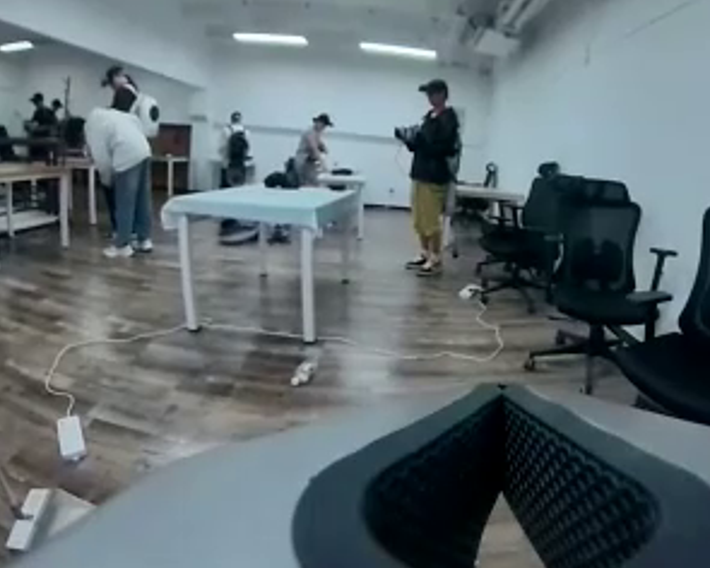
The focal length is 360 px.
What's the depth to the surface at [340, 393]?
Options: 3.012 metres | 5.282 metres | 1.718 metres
1.718 metres
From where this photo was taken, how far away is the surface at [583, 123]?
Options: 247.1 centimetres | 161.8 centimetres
247.1 centimetres
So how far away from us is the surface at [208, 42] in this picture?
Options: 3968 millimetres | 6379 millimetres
6379 millimetres
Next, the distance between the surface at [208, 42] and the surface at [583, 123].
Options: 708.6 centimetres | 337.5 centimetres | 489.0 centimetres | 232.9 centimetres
708.6 centimetres
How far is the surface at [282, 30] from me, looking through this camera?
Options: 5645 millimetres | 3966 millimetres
5645 millimetres
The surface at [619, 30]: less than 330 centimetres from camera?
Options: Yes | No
Yes
